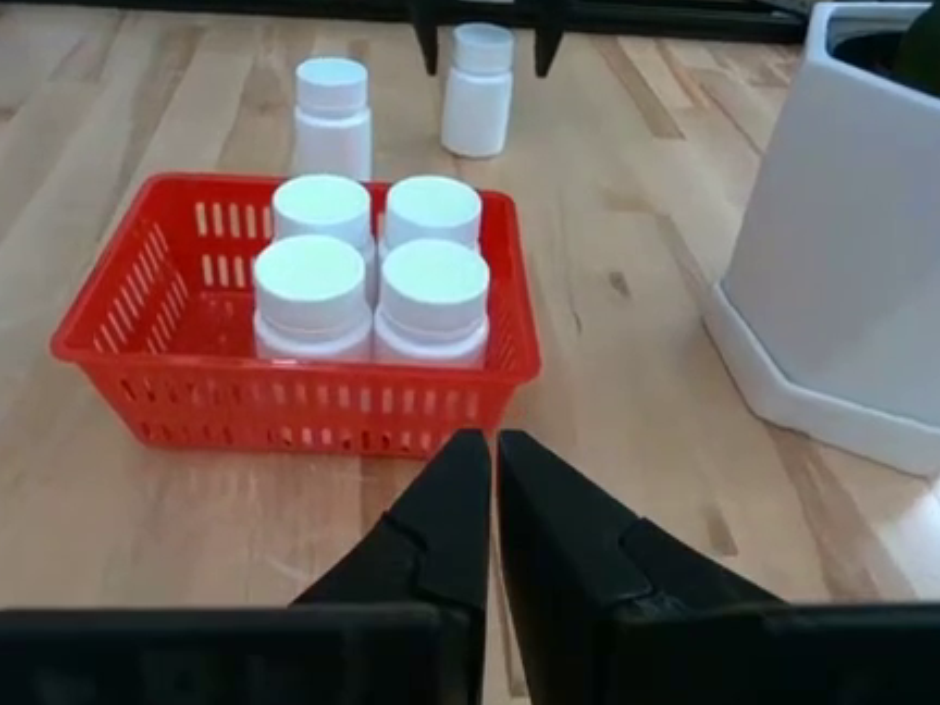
4.6 centimeters of clearance, enough for the pill bottle at (431, 310)? Yes or no?
Answer: Yes
i need the depth for the pill bottle at (431, 310)
(Unit: cm)
Answer: Its depth is about 22.4 centimeters.
